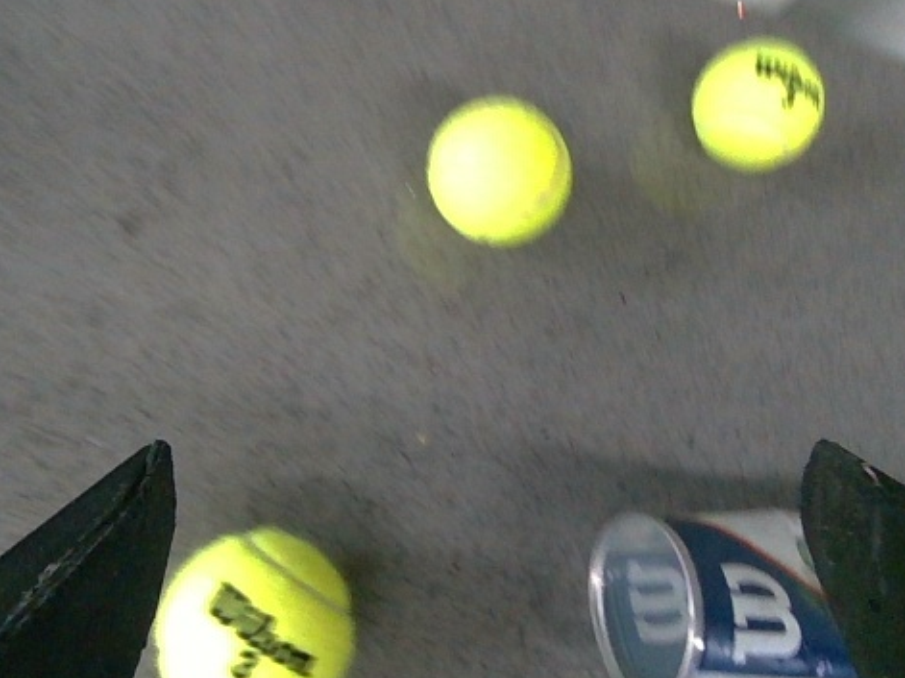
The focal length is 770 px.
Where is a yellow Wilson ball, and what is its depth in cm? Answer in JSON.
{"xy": [254, 636], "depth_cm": 26.5}
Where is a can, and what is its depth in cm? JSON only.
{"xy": [711, 619], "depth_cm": 29.0}
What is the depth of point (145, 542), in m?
0.090
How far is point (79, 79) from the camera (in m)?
0.390
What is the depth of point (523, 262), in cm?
42.4
